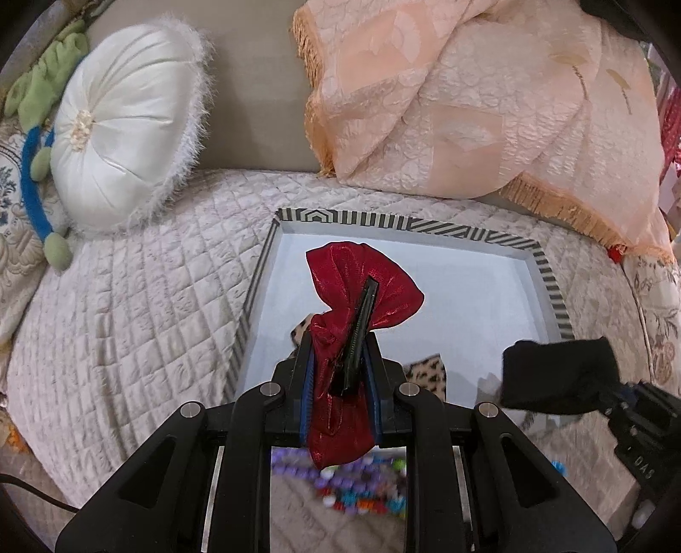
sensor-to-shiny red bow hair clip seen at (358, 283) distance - 12.0 cm
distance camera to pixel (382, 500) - 14.2 cm
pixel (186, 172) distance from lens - 29.1 cm
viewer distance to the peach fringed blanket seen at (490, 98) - 23.7 cm
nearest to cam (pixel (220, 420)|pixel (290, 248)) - pixel (220, 420)
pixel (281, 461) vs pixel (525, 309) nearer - pixel (281, 461)
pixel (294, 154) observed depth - 39.5 cm
